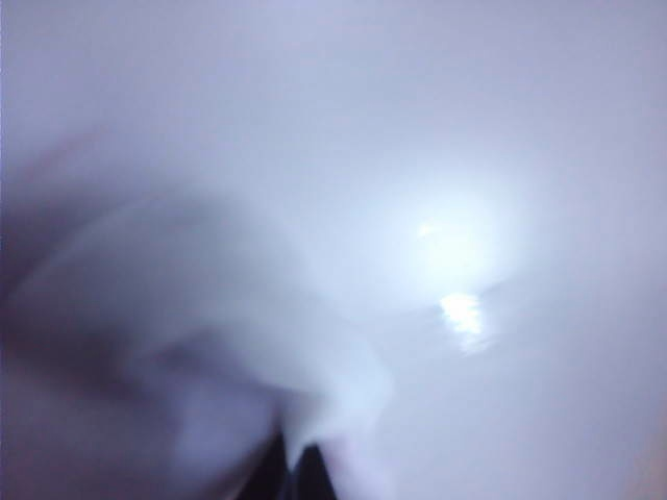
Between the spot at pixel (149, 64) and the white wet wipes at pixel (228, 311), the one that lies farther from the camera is the white wet wipes at pixel (228, 311).
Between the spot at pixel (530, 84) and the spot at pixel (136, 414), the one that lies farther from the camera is the spot at pixel (530, 84).
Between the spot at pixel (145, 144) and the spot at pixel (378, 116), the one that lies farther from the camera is the spot at pixel (378, 116).
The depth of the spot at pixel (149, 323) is 120 mm.
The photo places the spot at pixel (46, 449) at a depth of 120 mm.
